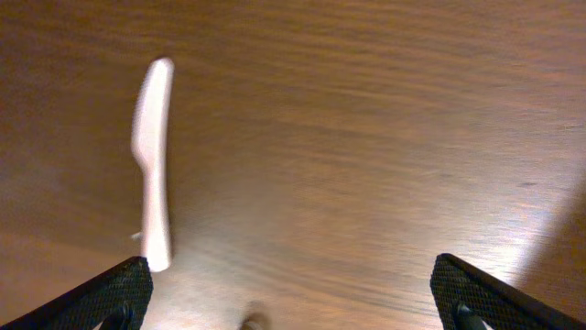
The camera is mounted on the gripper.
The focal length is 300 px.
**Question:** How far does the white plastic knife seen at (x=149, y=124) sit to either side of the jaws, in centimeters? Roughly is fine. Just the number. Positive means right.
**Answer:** -11

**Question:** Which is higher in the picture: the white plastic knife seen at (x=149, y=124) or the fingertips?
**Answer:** the white plastic knife seen at (x=149, y=124)

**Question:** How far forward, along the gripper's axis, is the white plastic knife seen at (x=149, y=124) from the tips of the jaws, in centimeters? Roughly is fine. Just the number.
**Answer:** 14

